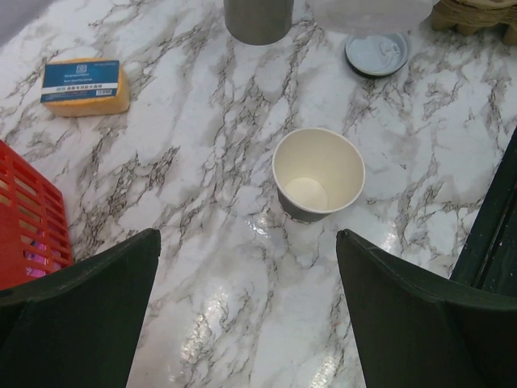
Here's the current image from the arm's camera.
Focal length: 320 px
To line the gripper up with the dark paper cup, it needs to move 3.0 in right.
The forward distance from the fingertips along the tool axis to the red plastic basket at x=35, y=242 is 3.1 in.
In the left-right direction, the red plastic basket is displaced from the claw by 8.3 in left.
